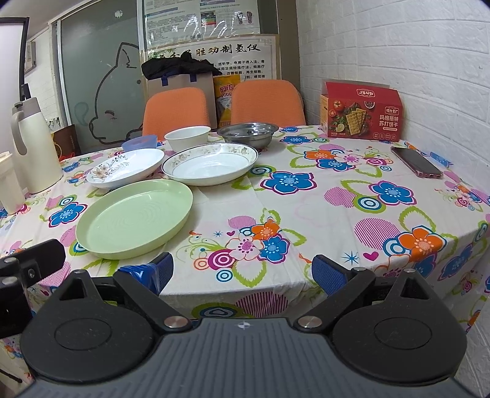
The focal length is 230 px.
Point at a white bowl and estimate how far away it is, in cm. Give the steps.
Position in the image: (184, 138)
Edges: (169, 143), (210, 130)
Apparent span = √((210 - 169)² + (143 - 130)²) = 43 px
Real span ≈ 10.2 cm
Depth = focal length × real span / apparent span = 230 × 10.2 / 43 = 54.6 cm
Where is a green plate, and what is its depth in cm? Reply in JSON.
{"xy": [137, 217], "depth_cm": 31.6}
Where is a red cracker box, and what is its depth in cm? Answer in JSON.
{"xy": [352, 111], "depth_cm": 54.3}
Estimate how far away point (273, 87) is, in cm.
107.5
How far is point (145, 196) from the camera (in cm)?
37.0
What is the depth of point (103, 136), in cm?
157.5
